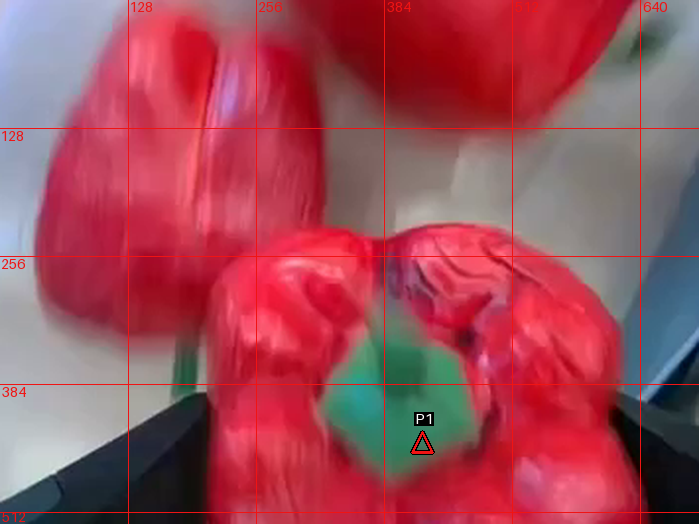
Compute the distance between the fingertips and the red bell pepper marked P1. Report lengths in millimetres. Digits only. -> 24
